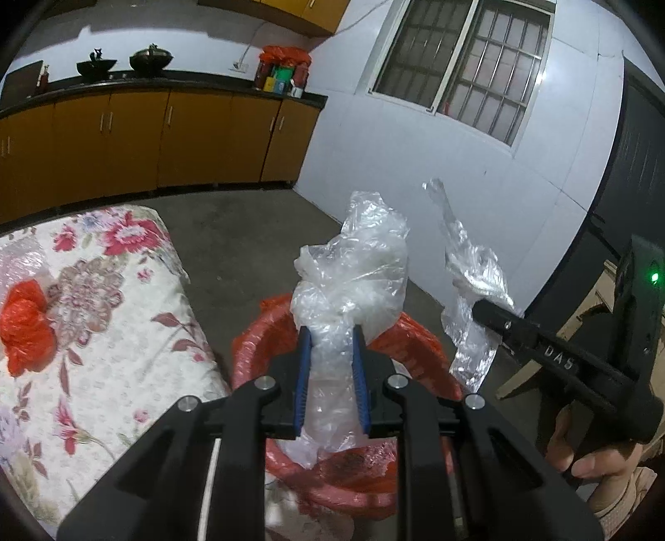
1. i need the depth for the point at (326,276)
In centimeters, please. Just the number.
13.0
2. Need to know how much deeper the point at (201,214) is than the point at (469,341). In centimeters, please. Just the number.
120.1
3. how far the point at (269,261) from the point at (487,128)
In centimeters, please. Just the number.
150.7
